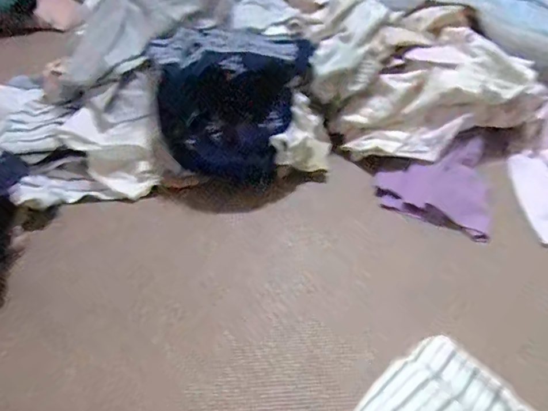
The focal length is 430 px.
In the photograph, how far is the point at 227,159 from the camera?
2.155 ft

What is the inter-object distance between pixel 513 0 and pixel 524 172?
0.798m

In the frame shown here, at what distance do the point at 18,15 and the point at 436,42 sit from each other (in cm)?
130.1

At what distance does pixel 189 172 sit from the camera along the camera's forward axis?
0.656m

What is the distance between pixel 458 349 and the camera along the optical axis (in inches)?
12.39

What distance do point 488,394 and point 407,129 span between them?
477mm

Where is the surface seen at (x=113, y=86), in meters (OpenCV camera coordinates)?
(-0.272, -0.202, 0.729)

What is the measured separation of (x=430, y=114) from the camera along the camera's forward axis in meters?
0.686

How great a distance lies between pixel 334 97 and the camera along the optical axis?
0.734 m

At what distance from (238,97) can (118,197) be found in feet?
0.763

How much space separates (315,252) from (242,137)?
222 mm

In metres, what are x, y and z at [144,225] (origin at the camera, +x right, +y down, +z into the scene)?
(-0.189, 0.029, 0.631)

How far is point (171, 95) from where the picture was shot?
66.6 cm

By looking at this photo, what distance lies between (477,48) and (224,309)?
0.615 m

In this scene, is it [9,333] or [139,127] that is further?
[139,127]

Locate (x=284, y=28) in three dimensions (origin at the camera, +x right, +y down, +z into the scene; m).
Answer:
(0.020, -0.336, 0.818)

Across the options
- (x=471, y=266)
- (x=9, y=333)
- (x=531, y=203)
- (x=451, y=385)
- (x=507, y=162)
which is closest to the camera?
(x=451, y=385)

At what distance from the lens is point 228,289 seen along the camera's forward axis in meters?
0.497

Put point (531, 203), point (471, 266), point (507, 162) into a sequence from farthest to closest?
point (507, 162) → point (531, 203) → point (471, 266)

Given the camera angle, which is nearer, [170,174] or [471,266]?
[471,266]

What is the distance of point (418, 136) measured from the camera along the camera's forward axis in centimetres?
68.5

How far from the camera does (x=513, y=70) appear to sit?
712mm

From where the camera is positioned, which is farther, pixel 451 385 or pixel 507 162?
pixel 507 162
